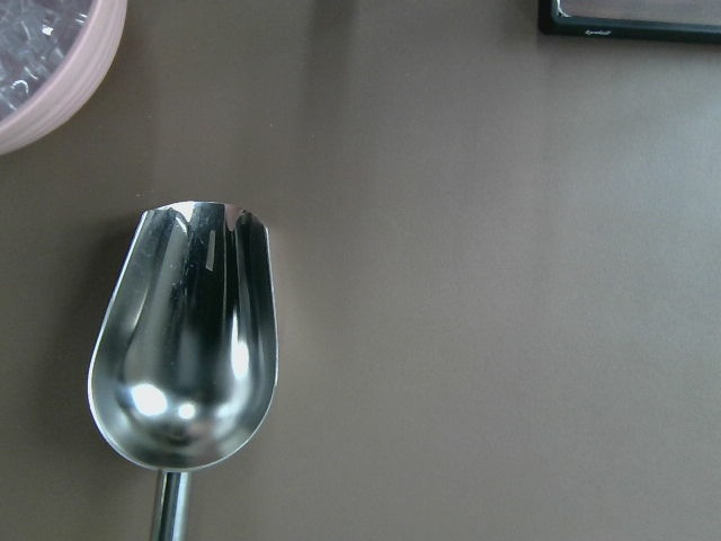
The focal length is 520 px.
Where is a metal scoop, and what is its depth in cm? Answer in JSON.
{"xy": [184, 366], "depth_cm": 29.0}
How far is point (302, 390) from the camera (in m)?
0.320
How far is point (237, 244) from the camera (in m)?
0.301
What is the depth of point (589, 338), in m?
0.333
